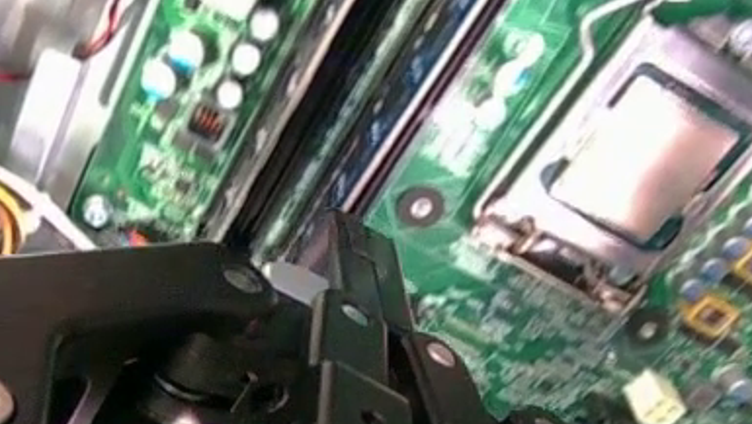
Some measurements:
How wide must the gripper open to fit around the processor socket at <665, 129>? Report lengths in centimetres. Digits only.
6.6
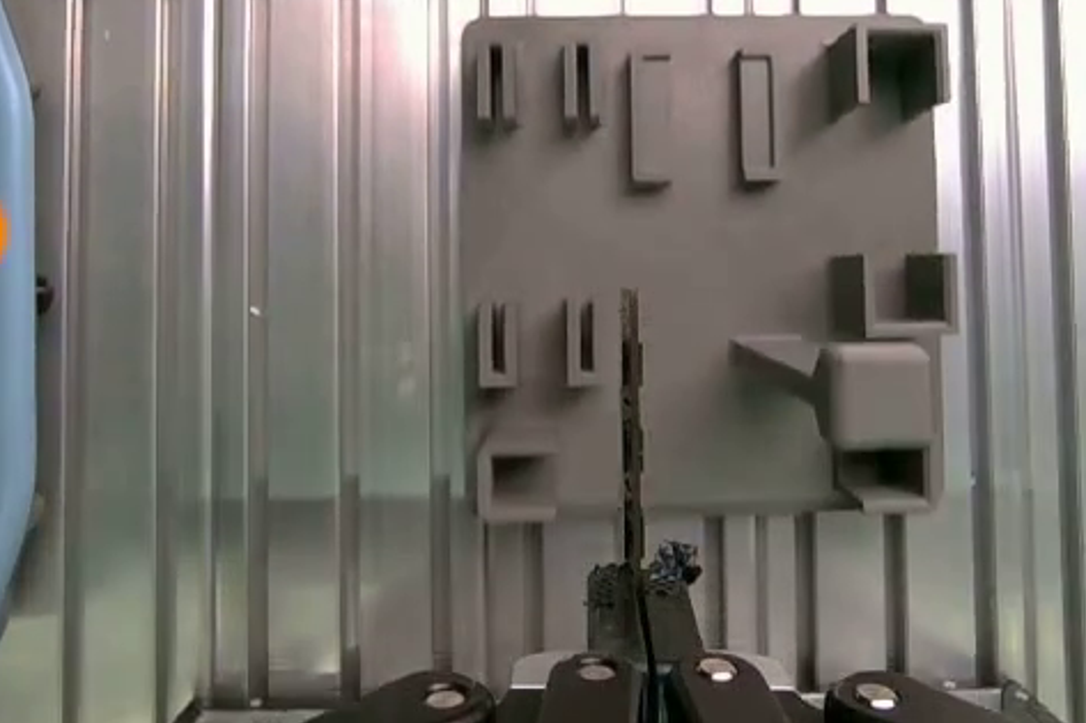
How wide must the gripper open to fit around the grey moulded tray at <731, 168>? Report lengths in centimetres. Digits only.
20.1
